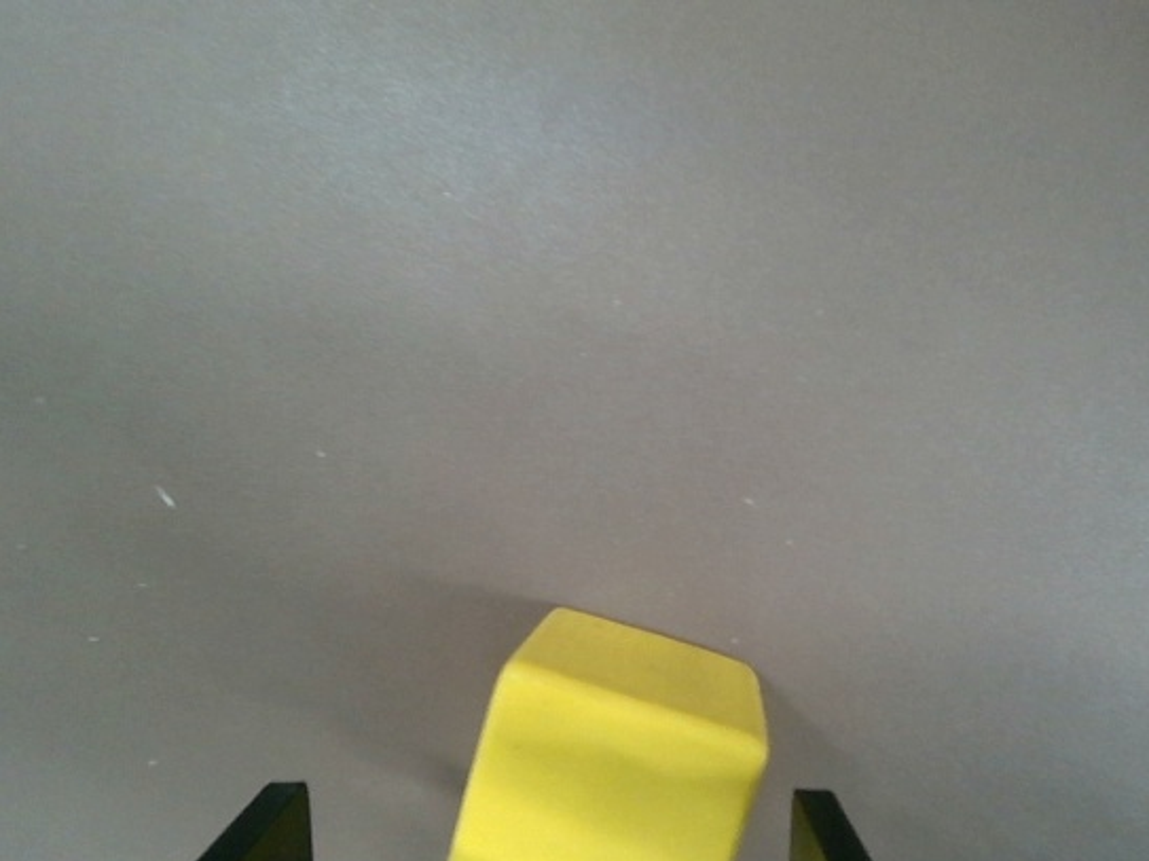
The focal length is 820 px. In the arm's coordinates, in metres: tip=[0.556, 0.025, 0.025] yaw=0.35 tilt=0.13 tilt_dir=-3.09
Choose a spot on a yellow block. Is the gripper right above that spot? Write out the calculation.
Yellow block: at (608, 815)
Where the gripper would land: (558, 808)
Error right in the picture ≈ 0.013 m
Error up in the picture ≈ 0.008 m
Picture right, in the arm's axes = (cos(yaw), sin(yaw)) = (cos(0.35), sin(0.35)) = (0.939, 0.343)
Picture up, in the arm's axes = (-sin(yaw), cos(yaw)) = (-0.343, 0.939)
Move = error right × picture right + error up × picture up = 0.013 × (0.939, 0.343) + 0.008 × (-0.343, 0.939) = (0.009, 0.012) m
Target = tip + move = (0.556, 0.025) + (0.009, 0.012) = (0.565, 0.037) m
Distance to move = √(0.009² + 0.012²) = 0.015 m
Lined up (within 0.02 m)? 0.015 < 0.02, so yes
